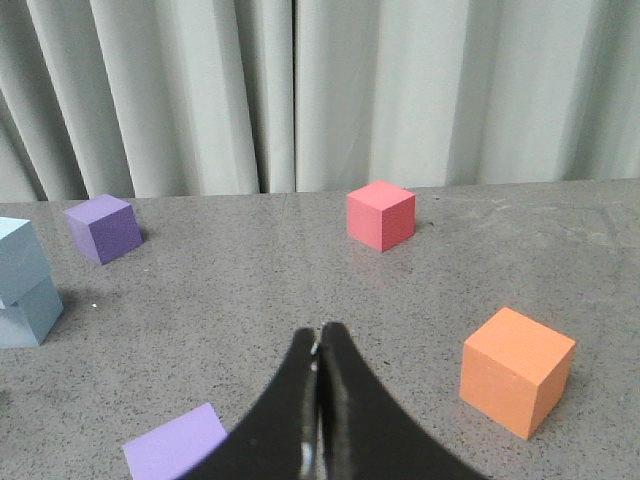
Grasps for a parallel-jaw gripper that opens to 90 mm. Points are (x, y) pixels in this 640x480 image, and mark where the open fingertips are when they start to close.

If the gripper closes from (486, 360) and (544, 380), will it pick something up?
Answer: No

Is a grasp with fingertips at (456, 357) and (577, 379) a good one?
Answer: Yes

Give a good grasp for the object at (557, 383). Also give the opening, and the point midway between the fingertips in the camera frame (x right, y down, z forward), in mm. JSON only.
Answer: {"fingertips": [[461, 350], [573, 392]], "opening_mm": 86, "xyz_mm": [157, 113, 394]}

